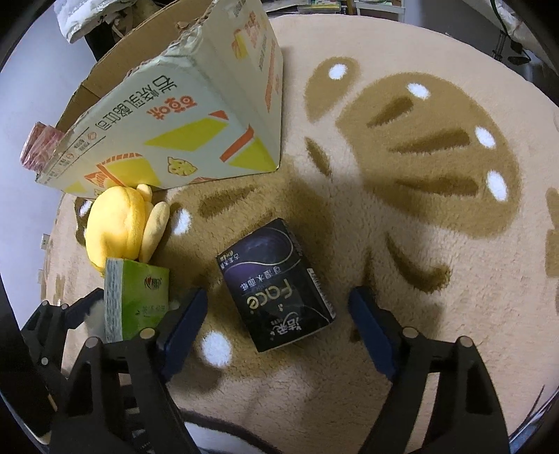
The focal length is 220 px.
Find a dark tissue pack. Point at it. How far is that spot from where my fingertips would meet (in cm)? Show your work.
Where the fingertips would meet: pixel (280, 291), depth ≈ 12.9 cm
Dark tissue pack: pixel (276, 283), depth ≈ 10.9 cm
Ahead = object depth - fingertip depth = 10.9 - 12.9 = -2.0 cm
Right of the fingertips ≈ -0.2 cm
Down from the fingertips ≈ -1.0 cm
Straight-line distance = √(ahead² + right² + down²) = √((-2.0)² + (-0.2)² + (-1.0)²) = 2.2 cm
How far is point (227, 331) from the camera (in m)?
0.134
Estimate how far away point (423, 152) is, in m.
0.118
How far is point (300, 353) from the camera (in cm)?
11.7
